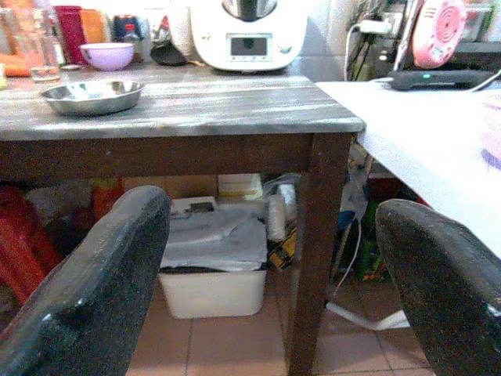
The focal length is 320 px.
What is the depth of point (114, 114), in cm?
49.2
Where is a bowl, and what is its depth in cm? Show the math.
Pixel: (105, 56)
Edge pixels: (84, 56), (132, 56)
Size in pixels = 132 − 84 = 48 px
Actual size ≈ 12.2 cm
Depth = focal length × actual size ÷ size in pixels = 320 × 12.2 ÷ 48 = 81.3 cm
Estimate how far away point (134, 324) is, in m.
0.075
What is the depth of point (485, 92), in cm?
64.4
